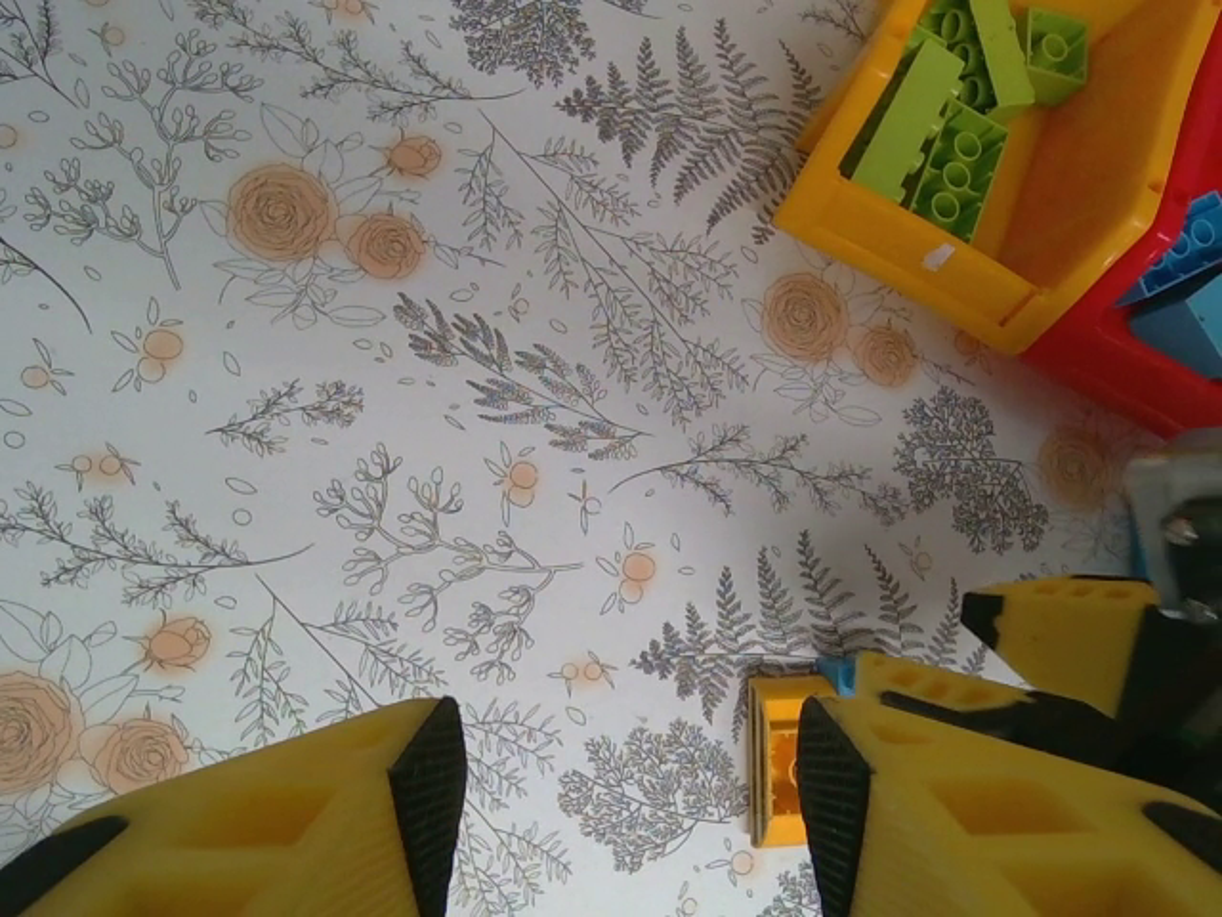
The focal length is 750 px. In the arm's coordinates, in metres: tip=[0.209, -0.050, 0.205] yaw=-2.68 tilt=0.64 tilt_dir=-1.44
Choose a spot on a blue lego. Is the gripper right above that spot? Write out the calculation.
Blue lego: pixel (1194, 253)
Spot straight below the gripper: (508, 624)
Offset right in the image ≈ 0.313 m
Offset up in the image ≈ 0.162 m
Image right, in the arm's axes = (cos(yaw), sin(yaw)) = (cos(-2.68), sin(-2.68)) = (-0.895, -0.445)
Image up, in the arm's axes = (-sin(yaw), cos(yaw)) = (0.445, -0.895)
Move = offset right * image right + offset up * image up = 0.313 * (-0.895, -0.445) + 0.162 * (0.445, -0.895) = (-0.208, -0.284) m
New position = tip + move = (0.209, -0.050) + (-0.208, -0.284) = (0.001, -0.334) m
Distance to move = sqrt((-0.208)^2 + (-0.284)^2) = 0.352 m
Lined up (within 0.02 m)? 0.352 >= 0.02, so no
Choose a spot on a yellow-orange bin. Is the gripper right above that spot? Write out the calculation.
Yellow-orange bin: pixel (1079, 182)
Spot straight below the gripper: (508, 624)
Offset right in the image ≈ 0.232 m
Offset up in the image ≈ 0.178 m
Image right, in the arm's axes = (cos(yaw), sin(yaw)) = (cos(-2.68), sin(-2.68)) = (-0.895, -0.445)
Image up, in the arm's axes = (-sin(yaw), cos(yaw)) = (0.445, -0.895)
Move = offset right * image right + offset up * image up = 0.232 * (-0.895, -0.445) + 0.178 * (0.445, -0.895) = (-0.128, -0.263) m
New position = tip + move = (0.209, -0.050) + (-0.128, -0.263) = (0.081, -0.313) m
Distance to move = sqrt((-0.128)^2 + (-0.263)^2) = 0.292 m
Lined up (within 0.02 m)? 0.292 >= 0.02, so no
